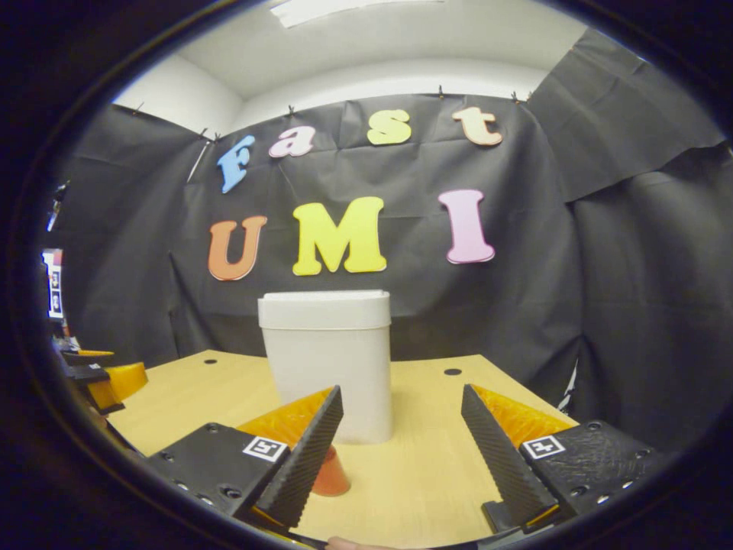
A string stretched from the bin at column 328, row 359 to the surface at column 203, row 279 would measure 94.3 centimetres.
From the camera's viewpoint, the farther of the surface at column 534, row 446 and the bin at column 328, row 359 is the bin at column 328, row 359.
Along the camera's viewing axis, the surface at column 562, row 330 is 66.8 centimetres out.
